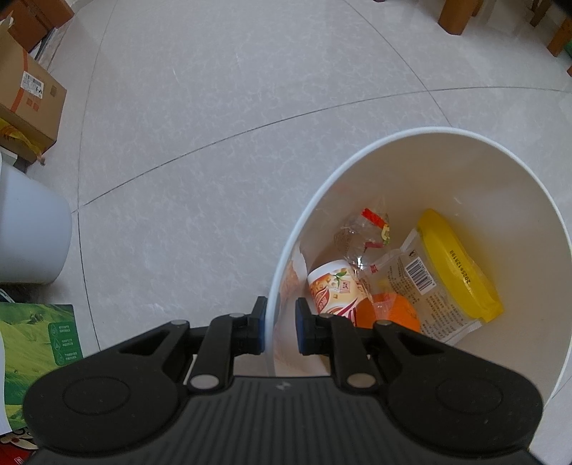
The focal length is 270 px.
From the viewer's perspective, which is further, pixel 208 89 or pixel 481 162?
pixel 208 89

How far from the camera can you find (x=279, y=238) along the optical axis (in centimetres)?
41.1

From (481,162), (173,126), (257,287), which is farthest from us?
(173,126)

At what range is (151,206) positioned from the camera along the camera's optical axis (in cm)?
43.4

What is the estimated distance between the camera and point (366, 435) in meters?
0.05

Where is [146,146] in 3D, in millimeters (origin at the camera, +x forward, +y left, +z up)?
(460, 276, 190)

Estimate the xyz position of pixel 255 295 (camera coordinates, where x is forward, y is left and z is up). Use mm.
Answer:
(396, 43, -80)

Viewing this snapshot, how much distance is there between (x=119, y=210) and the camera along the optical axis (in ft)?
1.43

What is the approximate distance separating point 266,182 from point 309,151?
0.09 metres

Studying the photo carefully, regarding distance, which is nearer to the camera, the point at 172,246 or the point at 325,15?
the point at 172,246

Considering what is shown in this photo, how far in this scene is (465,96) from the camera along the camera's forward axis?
1.458 ft

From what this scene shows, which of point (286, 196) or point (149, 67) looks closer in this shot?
point (286, 196)

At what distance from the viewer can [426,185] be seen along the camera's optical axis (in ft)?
0.61

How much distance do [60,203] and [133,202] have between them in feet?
0.64

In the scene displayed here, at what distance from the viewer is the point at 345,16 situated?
50.4 centimetres

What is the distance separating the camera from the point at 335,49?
48.0 centimetres

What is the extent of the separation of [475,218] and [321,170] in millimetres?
275

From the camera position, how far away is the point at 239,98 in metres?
0.47

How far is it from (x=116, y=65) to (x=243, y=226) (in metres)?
0.65

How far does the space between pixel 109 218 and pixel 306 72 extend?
487 millimetres

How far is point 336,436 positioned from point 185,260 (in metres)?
0.40

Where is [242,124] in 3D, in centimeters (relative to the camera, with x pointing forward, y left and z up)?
(45.3, 7.6, 21.4)

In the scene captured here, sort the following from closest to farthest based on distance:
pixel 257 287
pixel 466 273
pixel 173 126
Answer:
pixel 466 273, pixel 257 287, pixel 173 126
